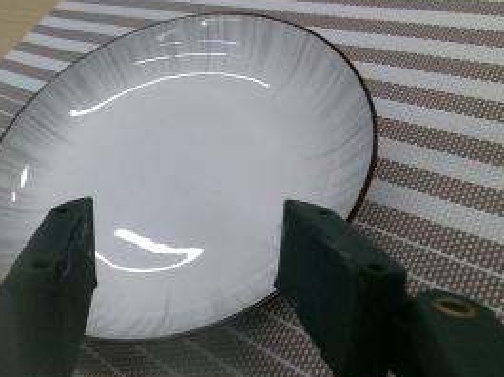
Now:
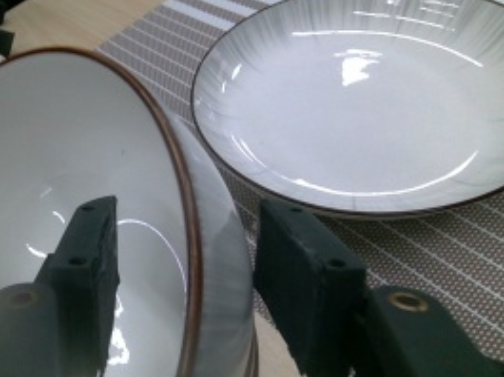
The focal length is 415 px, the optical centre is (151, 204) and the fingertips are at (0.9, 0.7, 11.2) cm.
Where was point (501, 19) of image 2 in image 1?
[295, 39]
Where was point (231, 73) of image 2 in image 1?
[17, 182]
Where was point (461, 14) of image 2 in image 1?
[259, 38]
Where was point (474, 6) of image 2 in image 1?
[269, 27]
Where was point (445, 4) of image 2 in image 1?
[226, 32]
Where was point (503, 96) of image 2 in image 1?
[316, 124]
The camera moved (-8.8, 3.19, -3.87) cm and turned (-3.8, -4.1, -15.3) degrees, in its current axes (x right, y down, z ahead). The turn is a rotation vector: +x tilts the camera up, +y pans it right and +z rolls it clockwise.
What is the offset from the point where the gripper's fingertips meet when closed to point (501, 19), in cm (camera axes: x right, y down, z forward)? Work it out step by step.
Same point in image 1: (295, 39)
Lens distortion: small
With the camera's turn undone = (295, 39) rotated by (3.8, 4.1, 15.3) degrees = (378, 52)
Disparity in x = 378 − 501 = -123 px
Pixels from centre = 378 − 151 = 227 px
Depth = (focal length × move right − pixels from centre × move ahead) ÷ disparity = (415 × (-8.8) − 227 × (-3.87)) ÷ (-123) = (-3652 − (-878.49)) ÷ (-123) = -2773.51 ÷ (-123) = 22.5 cm
Right of the camera ≈ 19.2 cm
Down from the camera ≈ -10.1 cm
Offset = (right, down, depth) − fingertips = (19.2, -10.1, 22.5) − (0.9, 0.7, 11.2) = (18.3, -10.8, 11.3) cm
If I closed now, would that point be between the fingertips? no
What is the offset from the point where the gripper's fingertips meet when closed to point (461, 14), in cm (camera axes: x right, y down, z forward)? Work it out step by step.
Same point in image 1: (259, 38)
Lens distortion: small
With the camera's turn undone = (259, 38) rotated by (3.8, 4.1, 15.3) degrees = (341, 41)
Disparity in x = 341 − 461 = -120 px
Pixels from centre = 341 − 151 = 190 px
Depth = (focal length × move right − pixels from centre × move ahead) ÷ disparity = (415 × (-8.8) − 190 × (-3.87)) ÷ (-120) = (-3652 − (-735.3)) ÷ (-120) = -2916.7 ÷ (-120) = 24.3 cm
Right of the camera ≈ 18.4 cm
Down from the camera ≈ -11.3 cm
Offset = (right, down, depth) − fingertips = (18.4, -11.3, 24.3) − (0.9, 0.7, 11.2) = (17.5, -12.0, 13.1) cm
If I closed now, would that point be between the fingertips? no
